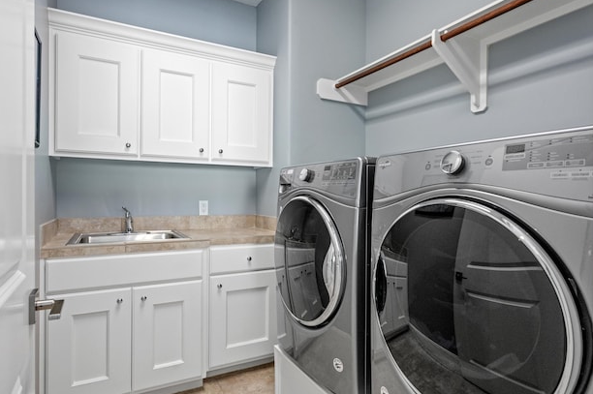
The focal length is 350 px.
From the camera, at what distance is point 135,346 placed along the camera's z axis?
189cm

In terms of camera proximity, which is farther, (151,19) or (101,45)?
(151,19)

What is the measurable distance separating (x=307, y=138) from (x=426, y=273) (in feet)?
5.49

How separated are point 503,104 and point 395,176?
1093 millimetres

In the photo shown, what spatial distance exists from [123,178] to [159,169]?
0.81 feet

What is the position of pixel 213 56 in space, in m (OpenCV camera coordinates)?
(-0.57, -0.97, 2.43)

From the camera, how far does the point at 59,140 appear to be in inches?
79.8

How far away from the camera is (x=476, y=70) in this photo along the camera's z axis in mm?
1905

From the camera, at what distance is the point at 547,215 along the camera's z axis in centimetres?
77

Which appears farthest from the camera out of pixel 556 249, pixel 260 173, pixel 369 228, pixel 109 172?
pixel 260 173

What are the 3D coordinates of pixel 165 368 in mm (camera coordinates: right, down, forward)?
(-734, 958, 1969)

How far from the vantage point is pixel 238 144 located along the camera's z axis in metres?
2.54

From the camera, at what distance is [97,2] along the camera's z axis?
2.38 meters

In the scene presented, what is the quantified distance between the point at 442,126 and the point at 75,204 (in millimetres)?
2416

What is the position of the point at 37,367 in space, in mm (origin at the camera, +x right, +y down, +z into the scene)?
(-1251, 823, 1694)

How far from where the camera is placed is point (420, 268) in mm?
1052

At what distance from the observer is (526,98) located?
68.4 inches

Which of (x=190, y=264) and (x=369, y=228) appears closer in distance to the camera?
(x=369, y=228)

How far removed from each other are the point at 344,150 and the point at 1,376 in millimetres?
2399

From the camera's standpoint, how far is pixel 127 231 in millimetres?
2409

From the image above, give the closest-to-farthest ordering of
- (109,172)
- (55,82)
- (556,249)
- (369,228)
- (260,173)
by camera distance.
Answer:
(556,249) < (369,228) < (55,82) < (109,172) < (260,173)

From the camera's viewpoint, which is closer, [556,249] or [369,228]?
[556,249]

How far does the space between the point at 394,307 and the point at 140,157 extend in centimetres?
182
